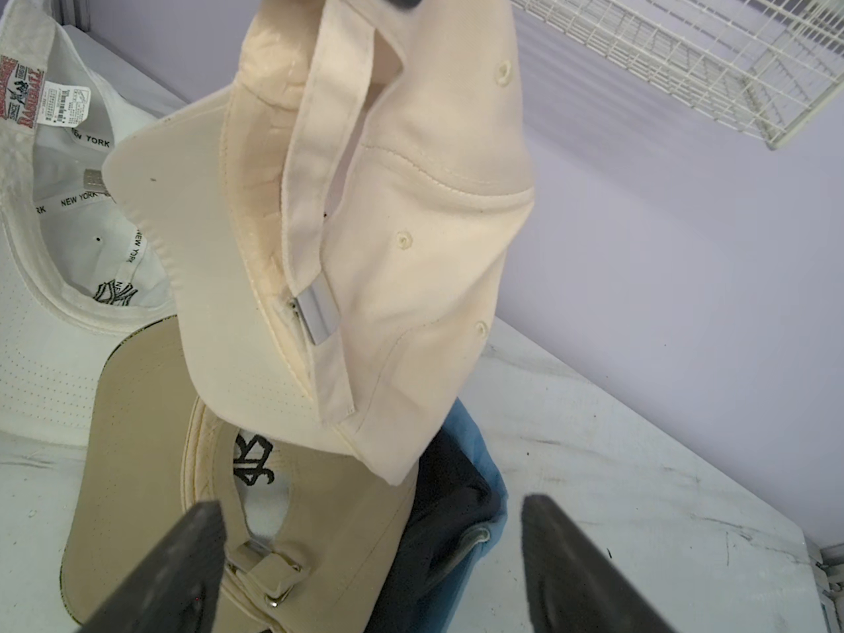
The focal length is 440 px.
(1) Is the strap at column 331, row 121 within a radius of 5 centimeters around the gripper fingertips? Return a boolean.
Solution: false
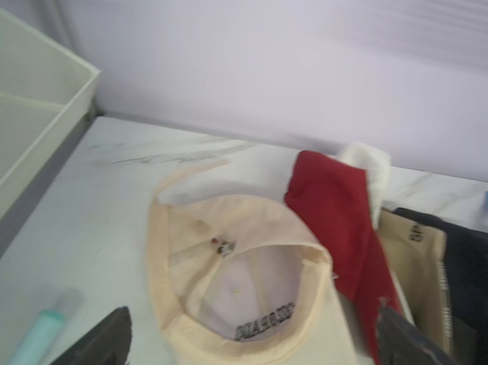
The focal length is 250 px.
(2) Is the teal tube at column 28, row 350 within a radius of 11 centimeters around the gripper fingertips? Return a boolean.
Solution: false
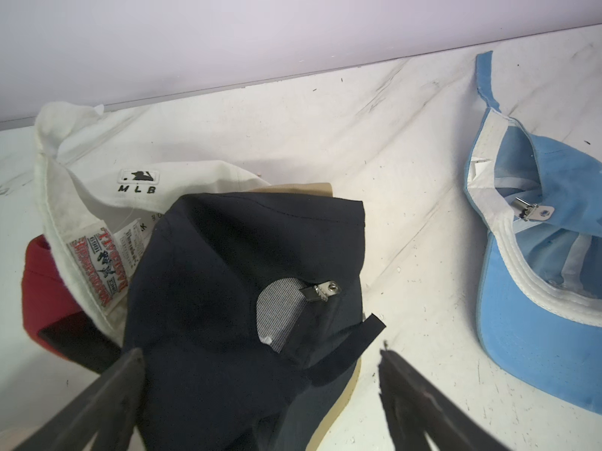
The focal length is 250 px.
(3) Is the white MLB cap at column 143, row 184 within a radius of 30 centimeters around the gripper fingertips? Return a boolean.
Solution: true
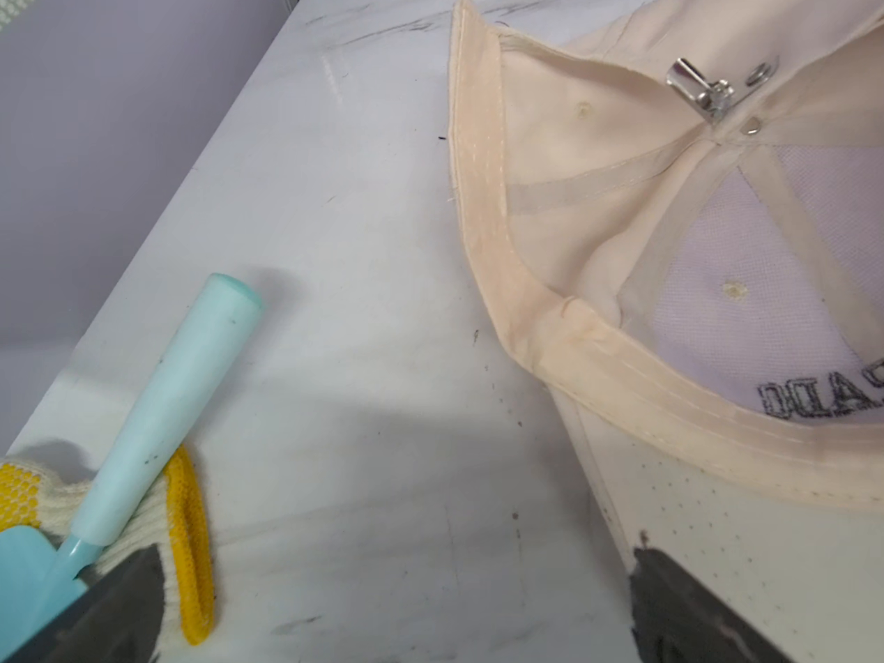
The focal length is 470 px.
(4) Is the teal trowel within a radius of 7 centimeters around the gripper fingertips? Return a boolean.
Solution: false
